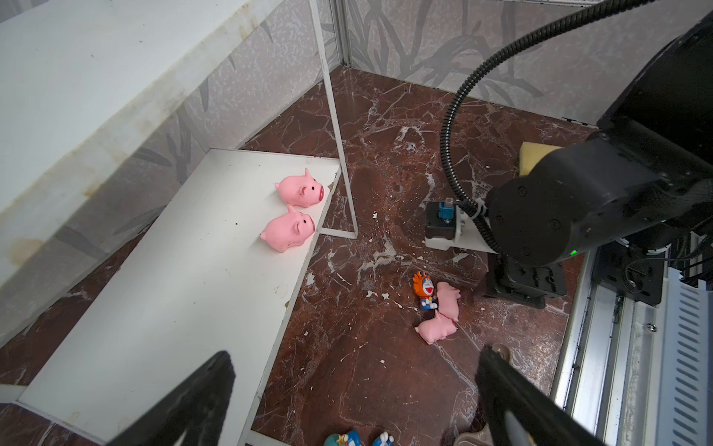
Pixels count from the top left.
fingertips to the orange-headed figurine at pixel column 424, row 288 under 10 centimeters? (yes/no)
No

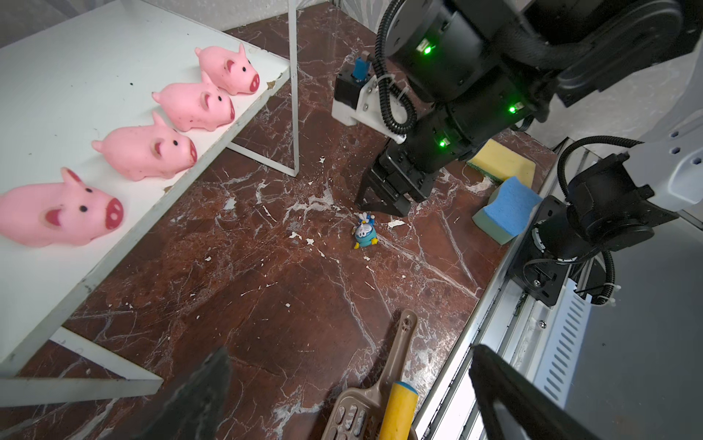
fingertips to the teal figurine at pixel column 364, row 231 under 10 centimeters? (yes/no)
No

